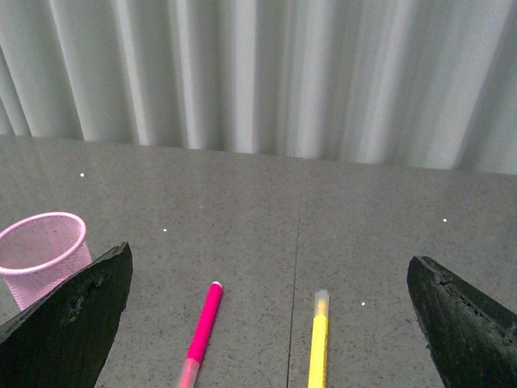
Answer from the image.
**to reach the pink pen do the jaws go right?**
no

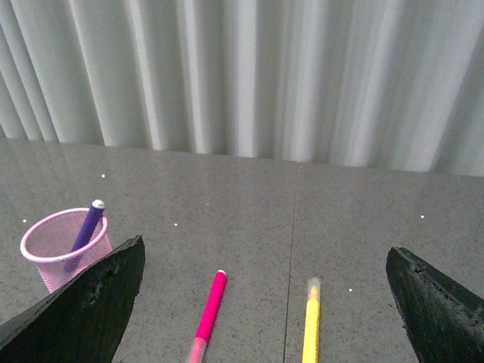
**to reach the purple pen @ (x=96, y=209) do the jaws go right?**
no

